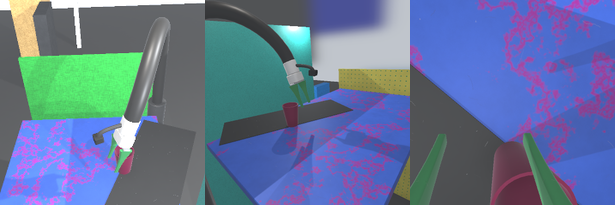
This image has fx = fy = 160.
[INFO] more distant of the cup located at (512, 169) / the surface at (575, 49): the surface at (575, 49)
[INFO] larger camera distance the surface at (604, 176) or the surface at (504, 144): the surface at (604, 176)
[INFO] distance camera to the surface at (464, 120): 22.4 cm
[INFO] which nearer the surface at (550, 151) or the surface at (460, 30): the surface at (460, 30)
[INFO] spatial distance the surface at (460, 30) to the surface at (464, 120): 12.6 cm
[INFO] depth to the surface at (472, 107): 22.7 cm
